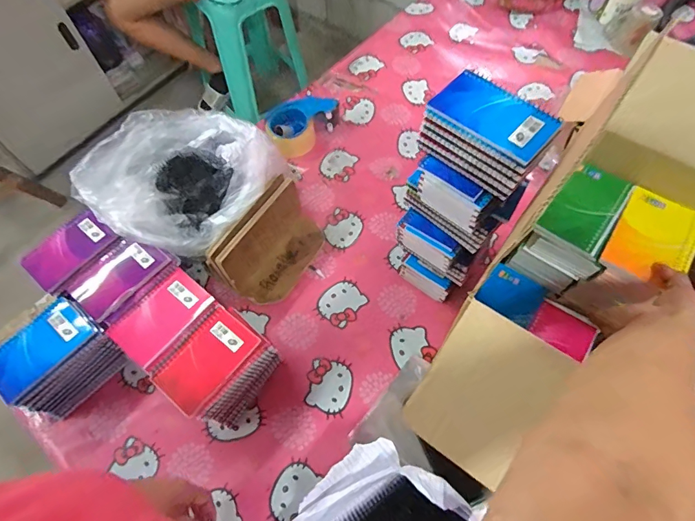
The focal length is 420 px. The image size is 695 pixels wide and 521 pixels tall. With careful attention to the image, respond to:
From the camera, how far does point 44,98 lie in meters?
1.777

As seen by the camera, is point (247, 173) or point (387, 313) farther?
point (387, 313)

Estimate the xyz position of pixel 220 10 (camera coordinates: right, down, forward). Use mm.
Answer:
(-430, -850, 1441)

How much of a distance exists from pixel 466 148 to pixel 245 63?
4.588 feet

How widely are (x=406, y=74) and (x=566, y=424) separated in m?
0.897

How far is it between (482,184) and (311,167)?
455 mm

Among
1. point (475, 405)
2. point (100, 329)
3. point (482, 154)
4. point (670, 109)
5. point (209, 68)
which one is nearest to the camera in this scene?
point (475, 405)

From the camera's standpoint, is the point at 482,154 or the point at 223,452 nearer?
the point at 482,154

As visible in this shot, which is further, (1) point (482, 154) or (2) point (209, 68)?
(2) point (209, 68)

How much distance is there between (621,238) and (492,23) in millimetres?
787

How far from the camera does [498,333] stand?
40.1 cm

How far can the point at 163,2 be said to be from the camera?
56.41 inches

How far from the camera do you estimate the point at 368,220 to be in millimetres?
813

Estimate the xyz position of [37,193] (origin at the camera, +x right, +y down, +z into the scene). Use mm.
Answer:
(-1191, -257, 1642)

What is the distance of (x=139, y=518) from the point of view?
0.295 metres

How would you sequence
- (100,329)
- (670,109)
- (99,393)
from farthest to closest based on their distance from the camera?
(99,393) → (100,329) → (670,109)

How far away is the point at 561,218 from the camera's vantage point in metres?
0.537

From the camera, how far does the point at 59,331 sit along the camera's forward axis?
603mm

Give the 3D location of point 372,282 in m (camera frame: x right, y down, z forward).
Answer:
(0.046, 0.040, 0.754)

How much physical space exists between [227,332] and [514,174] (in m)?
0.428

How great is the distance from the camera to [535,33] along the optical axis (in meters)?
1.046

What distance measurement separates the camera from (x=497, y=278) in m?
0.623

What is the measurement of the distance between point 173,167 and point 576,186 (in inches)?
25.23
